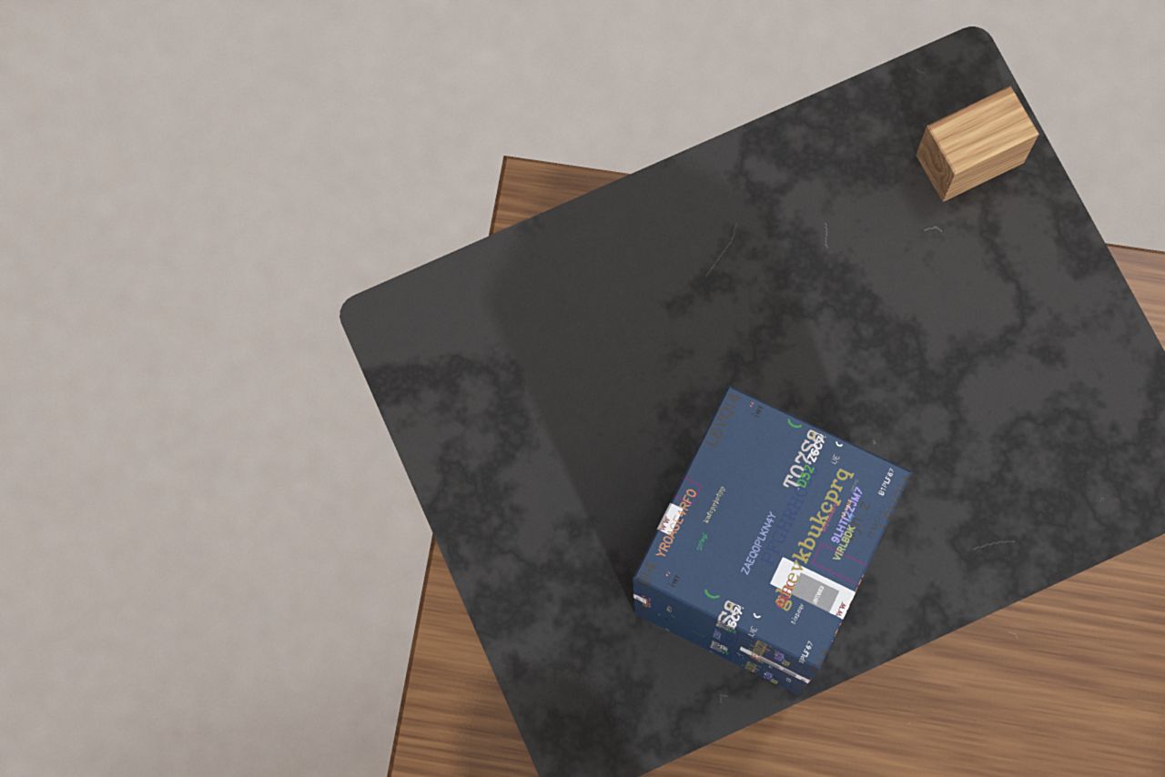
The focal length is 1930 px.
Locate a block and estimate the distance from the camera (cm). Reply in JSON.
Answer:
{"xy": [977, 144], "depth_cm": 77.7}

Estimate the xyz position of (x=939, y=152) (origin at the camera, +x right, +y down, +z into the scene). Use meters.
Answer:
(0.144, -0.095, 0.780)

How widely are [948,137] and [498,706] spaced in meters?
0.290

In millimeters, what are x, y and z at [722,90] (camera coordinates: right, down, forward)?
(117, -249, 1614)

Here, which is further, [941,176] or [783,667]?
[941,176]

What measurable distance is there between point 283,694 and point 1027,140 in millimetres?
899

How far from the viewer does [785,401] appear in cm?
78.9

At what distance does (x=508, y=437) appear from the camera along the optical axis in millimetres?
789

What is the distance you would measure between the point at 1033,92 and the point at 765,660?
3.305ft

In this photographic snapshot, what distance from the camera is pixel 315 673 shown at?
150.7cm

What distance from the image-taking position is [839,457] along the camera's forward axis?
68.2 cm

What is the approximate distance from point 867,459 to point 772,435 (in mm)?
35

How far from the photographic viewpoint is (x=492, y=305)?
2.636 feet

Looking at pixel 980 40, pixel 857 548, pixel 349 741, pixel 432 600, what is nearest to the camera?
pixel 857 548

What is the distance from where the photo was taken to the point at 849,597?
669mm

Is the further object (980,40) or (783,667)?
(980,40)

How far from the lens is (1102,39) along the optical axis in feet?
5.292

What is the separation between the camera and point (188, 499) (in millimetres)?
1544
